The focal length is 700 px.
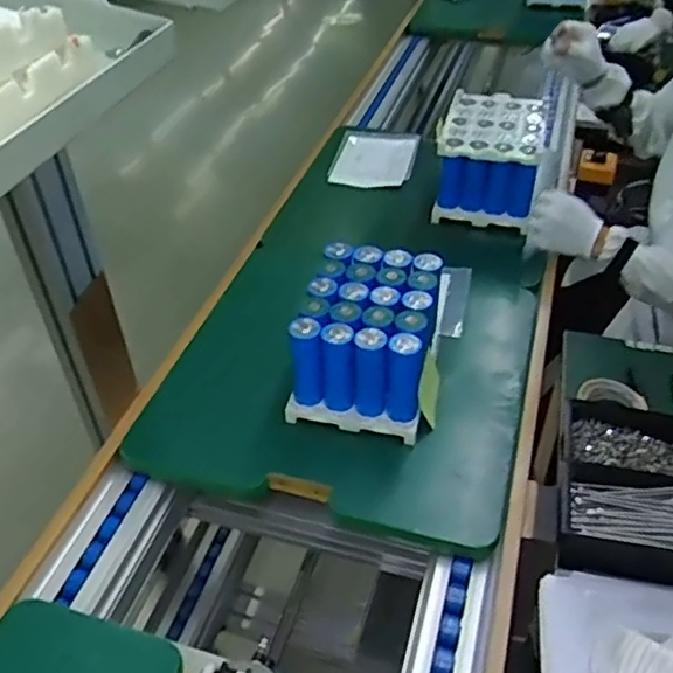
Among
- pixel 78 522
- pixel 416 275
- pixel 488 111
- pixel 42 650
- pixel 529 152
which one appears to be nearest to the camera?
pixel 42 650

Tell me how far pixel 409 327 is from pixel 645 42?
132.2cm

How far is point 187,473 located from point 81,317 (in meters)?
0.25

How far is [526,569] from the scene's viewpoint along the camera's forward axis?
0.83 m

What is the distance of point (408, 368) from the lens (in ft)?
2.87

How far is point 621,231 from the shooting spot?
43.68 inches

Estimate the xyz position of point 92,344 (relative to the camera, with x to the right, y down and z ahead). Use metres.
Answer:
(-0.310, 0.010, 0.895)

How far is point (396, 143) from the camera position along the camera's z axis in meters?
1.55

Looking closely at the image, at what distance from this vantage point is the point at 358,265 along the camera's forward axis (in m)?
0.97

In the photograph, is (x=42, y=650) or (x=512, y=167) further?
(x=512, y=167)

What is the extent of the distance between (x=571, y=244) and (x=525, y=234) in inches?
3.53

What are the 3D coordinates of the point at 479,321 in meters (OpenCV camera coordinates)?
(0.229, -0.023, 1.125)

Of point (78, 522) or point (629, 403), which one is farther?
point (629, 403)

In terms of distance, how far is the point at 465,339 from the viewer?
1.10m

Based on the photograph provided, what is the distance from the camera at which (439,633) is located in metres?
0.77

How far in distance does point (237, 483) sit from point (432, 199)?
674 mm

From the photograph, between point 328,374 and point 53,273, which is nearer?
point 53,273

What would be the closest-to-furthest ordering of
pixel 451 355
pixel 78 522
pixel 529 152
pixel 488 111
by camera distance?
pixel 78 522 < pixel 451 355 < pixel 529 152 < pixel 488 111

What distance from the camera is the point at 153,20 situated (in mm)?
523

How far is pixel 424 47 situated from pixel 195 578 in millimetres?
1768

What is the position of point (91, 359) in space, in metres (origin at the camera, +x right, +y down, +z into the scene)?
(-0.315, 0.029, 0.906)

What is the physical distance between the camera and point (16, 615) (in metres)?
0.75

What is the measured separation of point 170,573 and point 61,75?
100.7cm
